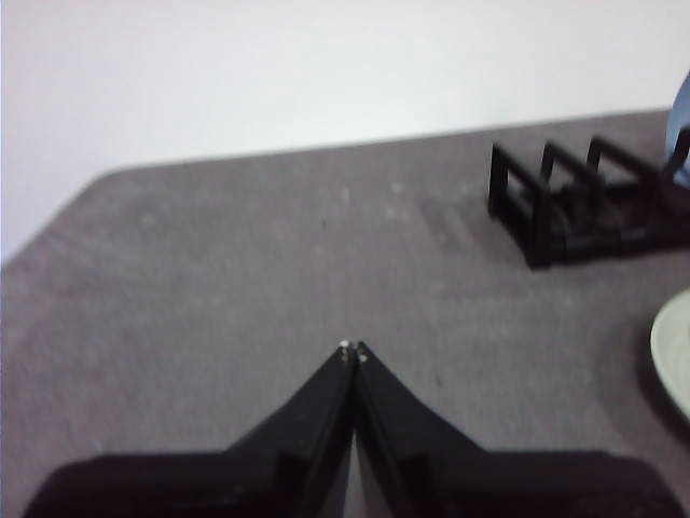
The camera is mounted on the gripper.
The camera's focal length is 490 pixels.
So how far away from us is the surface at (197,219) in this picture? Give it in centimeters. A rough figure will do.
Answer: 58 centimeters.
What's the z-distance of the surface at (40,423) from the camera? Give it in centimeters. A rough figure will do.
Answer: 33 centimeters.
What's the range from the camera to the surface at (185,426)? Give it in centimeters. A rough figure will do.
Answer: 31 centimeters.
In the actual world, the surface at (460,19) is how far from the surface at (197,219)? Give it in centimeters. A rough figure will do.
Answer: 48 centimeters.
